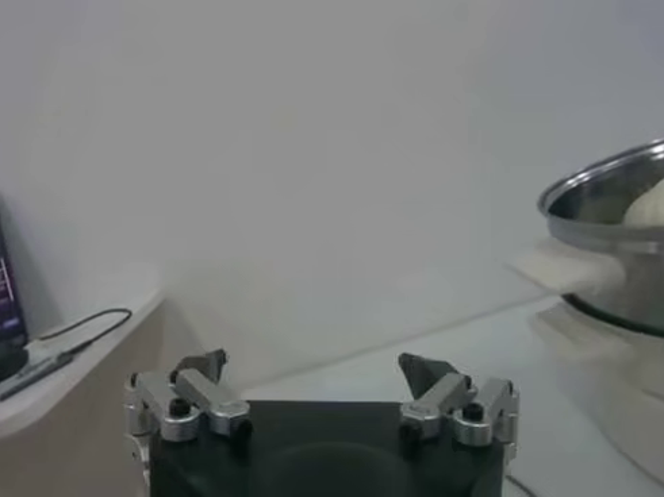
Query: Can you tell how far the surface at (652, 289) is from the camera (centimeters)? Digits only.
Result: 29.4
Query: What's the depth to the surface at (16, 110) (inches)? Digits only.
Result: 26.7
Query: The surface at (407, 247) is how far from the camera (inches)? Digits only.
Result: 27.6
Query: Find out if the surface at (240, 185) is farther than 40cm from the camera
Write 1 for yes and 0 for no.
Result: 1
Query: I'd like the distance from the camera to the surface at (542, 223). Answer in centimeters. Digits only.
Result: 69.0
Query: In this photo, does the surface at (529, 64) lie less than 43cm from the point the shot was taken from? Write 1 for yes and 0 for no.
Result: 0
